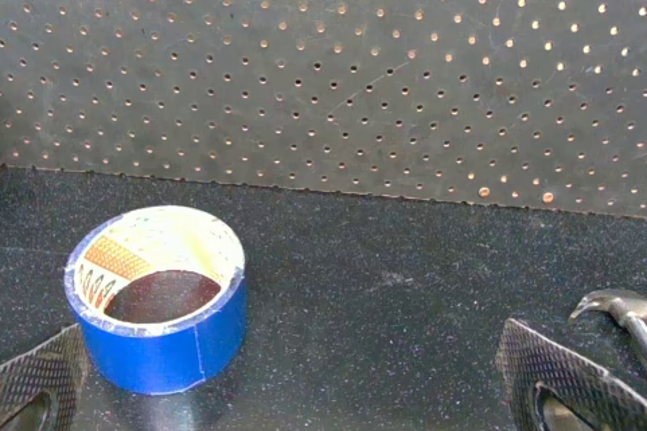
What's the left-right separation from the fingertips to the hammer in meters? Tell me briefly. From here, 0.192 m to the right.
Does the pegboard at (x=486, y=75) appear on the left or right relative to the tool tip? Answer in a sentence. For the pegboard, it's right.
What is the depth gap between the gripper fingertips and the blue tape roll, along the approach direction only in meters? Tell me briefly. Approx. 0.058 m.
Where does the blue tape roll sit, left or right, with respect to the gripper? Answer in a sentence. The answer is left.
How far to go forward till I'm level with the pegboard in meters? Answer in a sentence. I'd say 0.240 m.
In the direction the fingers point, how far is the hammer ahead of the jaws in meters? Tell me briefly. Around 0.122 m to go.
